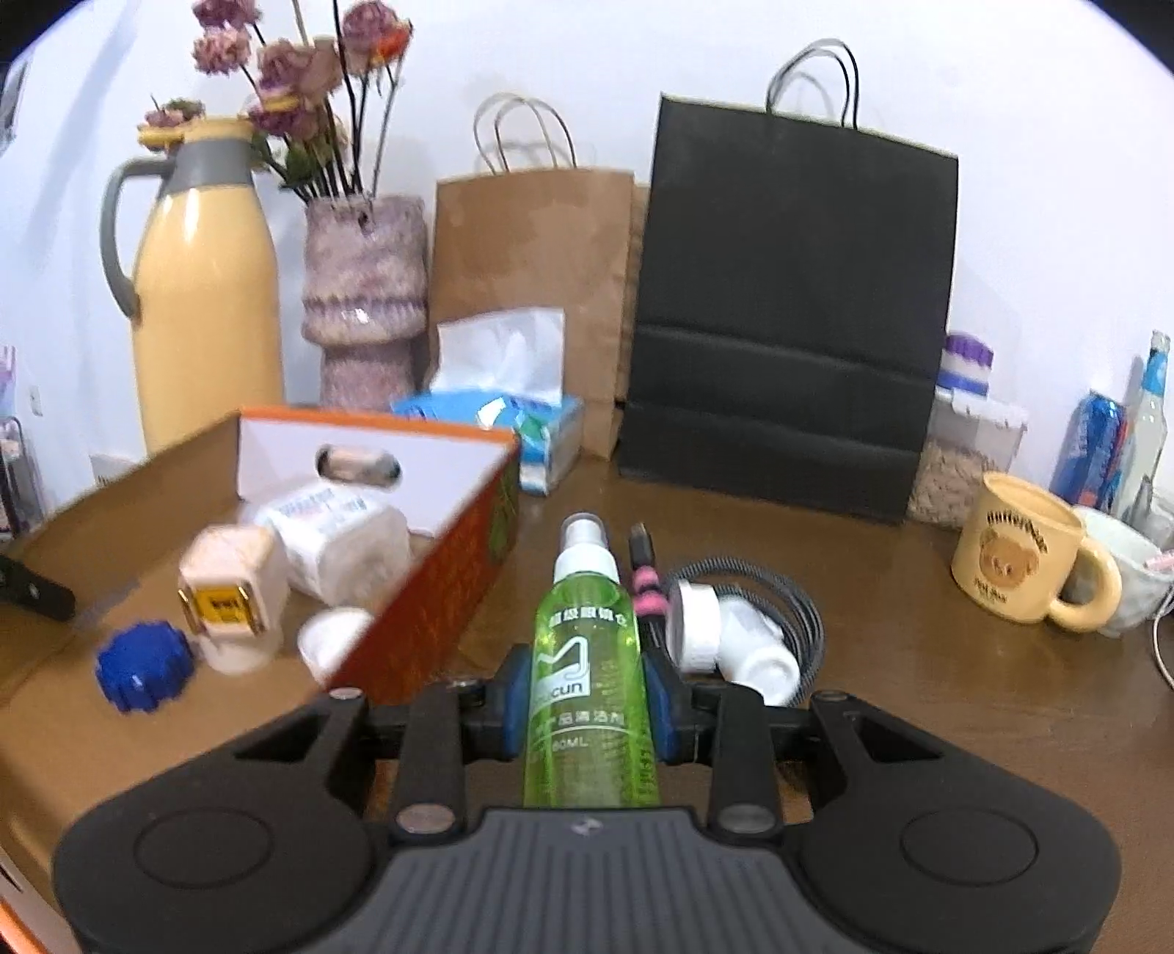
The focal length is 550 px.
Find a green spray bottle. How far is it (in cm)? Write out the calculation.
Position in the image: (587, 660)
Opposite edges: (531, 661), (641, 662)
Size in the image = √((641 − 531)² + (662 − 661)²) = 110 px
True size ≈ 2.6 cm
Depth = focal length × true size / size in the image = 550 × 2.6 / 110 = 13.0 cm
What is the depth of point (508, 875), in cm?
4.7
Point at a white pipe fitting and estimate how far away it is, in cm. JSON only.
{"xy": [734, 638], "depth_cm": 21.7}
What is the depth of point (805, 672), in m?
0.218
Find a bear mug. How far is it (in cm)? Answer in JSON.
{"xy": [1020, 557], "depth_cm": 28.4}
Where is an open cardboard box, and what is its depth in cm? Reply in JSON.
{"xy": [439, 587], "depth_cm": 21.0}
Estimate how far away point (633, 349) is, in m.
0.421
